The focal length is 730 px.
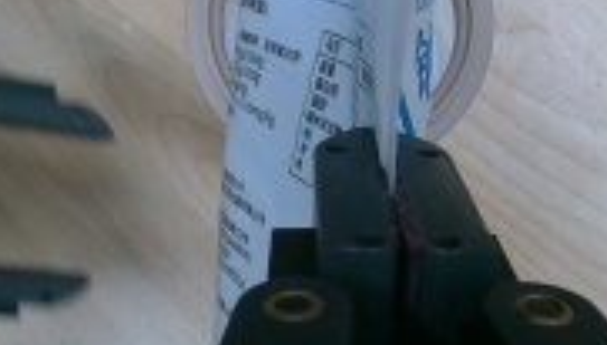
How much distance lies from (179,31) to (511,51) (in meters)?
0.13

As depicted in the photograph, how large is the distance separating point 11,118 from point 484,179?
6.62 inches

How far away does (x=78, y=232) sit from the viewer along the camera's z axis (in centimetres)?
27.9

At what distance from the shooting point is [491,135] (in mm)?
277

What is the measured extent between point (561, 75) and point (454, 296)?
0.723 ft

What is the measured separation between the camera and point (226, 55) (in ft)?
0.62

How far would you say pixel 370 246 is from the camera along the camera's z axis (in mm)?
82

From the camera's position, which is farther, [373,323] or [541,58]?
[541,58]

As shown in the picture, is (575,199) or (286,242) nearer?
(286,242)

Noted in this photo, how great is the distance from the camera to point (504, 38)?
0.913ft

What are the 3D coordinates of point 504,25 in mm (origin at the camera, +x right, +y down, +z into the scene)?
(77, -57, 278)

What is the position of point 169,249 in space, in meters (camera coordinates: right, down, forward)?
(-0.051, 0.029, 0.278)

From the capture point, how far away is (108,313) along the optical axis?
0.28 meters

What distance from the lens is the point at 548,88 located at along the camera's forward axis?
27.7cm

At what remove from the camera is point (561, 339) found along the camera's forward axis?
6.9 centimetres

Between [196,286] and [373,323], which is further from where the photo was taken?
[196,286]

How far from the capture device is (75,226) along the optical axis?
0.28 m

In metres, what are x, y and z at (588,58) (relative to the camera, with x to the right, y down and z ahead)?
(0.110, -0.044, 0.278)

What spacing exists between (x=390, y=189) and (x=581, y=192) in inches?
7.89

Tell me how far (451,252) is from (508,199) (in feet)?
0.68

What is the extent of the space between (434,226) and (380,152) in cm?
3.3
